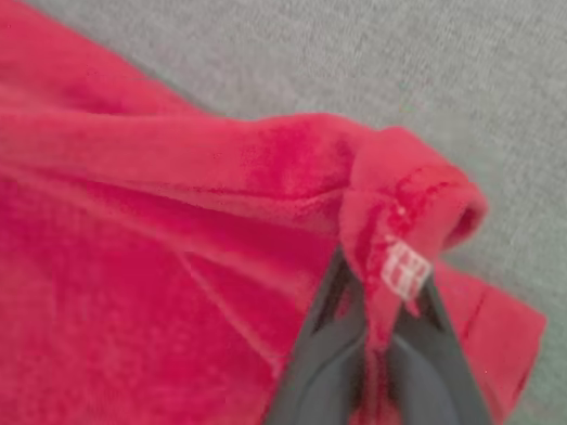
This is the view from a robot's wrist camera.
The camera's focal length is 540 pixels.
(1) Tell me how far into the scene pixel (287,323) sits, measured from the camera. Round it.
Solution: 15 cm
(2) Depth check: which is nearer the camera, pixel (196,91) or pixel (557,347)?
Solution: Pixel (557,347)
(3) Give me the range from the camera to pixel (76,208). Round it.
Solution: 16 cm
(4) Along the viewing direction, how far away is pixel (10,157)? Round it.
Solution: 16 cm
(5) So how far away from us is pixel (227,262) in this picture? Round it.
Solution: 15 cm
